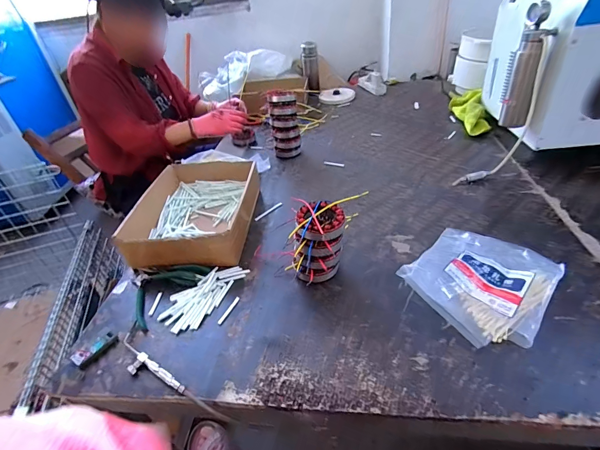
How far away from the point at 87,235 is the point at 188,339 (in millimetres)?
869

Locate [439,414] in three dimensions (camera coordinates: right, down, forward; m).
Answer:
(0.179, 0.243, 0.419)

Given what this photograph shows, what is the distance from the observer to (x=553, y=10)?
2.427 ft

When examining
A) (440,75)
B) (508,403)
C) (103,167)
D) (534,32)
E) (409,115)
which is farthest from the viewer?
(440,75)

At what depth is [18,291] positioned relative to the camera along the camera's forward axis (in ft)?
4.431

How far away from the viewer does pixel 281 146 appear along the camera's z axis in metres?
1.030

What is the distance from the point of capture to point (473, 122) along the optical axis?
3.328ft

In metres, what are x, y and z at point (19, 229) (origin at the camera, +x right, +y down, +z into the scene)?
(-1.034, 0.016, 1.202)

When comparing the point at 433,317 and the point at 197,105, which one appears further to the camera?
the point at 197,105

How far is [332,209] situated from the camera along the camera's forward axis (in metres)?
0.586

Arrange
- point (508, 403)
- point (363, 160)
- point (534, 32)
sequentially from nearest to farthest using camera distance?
point (508, 403) < point (534, 32) < point (363, 160)

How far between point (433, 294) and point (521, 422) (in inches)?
7.41

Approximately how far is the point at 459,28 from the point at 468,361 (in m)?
1.421

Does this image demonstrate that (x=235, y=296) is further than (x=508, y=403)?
Yes

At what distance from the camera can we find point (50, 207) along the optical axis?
123.0 centimetres

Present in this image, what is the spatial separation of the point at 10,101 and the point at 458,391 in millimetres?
2336

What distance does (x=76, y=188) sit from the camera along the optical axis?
1225mm

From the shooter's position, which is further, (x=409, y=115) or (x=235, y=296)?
(x=409, y=115)

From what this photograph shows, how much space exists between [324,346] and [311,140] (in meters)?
0.802

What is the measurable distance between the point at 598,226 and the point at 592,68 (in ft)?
1.185

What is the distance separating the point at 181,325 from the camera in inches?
22.25

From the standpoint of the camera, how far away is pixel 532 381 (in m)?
0.436

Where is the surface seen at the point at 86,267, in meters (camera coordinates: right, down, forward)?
(-0.741, 0.149, 1.133)
